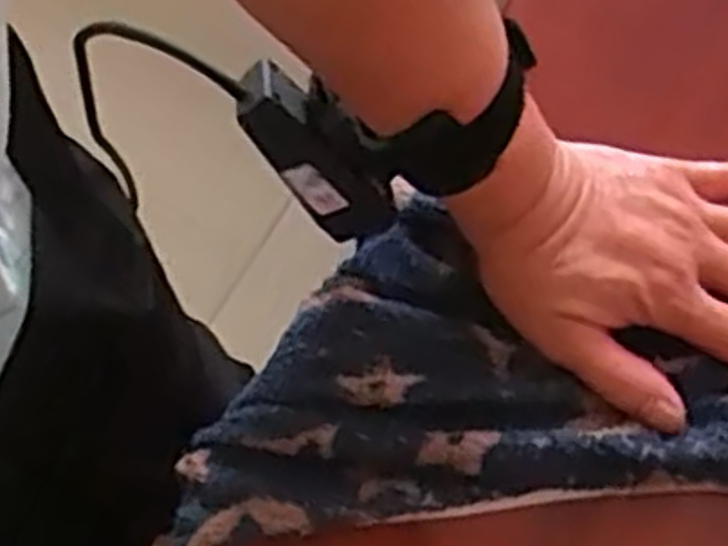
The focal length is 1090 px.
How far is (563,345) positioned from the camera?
0.40 m

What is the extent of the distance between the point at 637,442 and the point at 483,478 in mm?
57

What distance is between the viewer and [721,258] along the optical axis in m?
0.41

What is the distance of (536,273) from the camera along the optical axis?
0.39m

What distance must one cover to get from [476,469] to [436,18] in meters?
0.17

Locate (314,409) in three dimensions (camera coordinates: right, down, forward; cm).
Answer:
(-1.8, 5.2, 41.4)

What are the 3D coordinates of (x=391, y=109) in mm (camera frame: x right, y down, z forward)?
(9, -52, 343)

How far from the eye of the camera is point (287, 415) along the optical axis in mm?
416

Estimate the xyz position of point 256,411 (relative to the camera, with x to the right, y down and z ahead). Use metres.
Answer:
(-0.040, 0.053, 0.422)

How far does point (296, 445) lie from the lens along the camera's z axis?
0.41 m

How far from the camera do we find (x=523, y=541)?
0.47m

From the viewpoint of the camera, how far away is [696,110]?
530mm

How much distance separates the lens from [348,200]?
1.316 feet

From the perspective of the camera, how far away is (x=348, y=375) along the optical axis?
418 mm

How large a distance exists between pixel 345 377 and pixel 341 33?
0.15m
